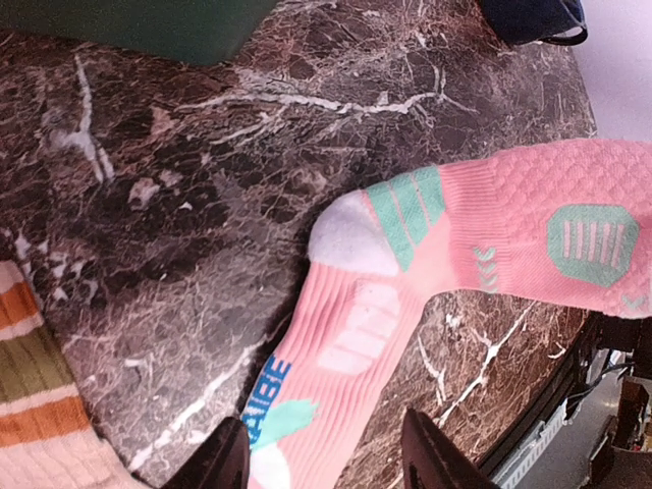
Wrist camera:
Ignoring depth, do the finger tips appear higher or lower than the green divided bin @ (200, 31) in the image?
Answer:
Lower
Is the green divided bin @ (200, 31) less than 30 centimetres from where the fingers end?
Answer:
Yep
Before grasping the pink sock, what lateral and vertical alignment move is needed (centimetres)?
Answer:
11.0 centimetres right; 3.7 centimetres up
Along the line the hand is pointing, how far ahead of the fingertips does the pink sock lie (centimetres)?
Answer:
7.7 centimetres
